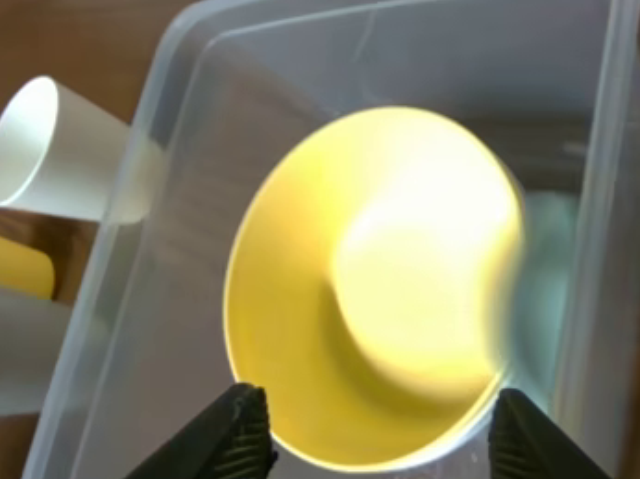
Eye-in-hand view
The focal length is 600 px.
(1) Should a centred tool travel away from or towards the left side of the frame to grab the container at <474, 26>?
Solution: away from
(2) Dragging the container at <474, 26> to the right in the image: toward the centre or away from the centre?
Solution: away from the centre
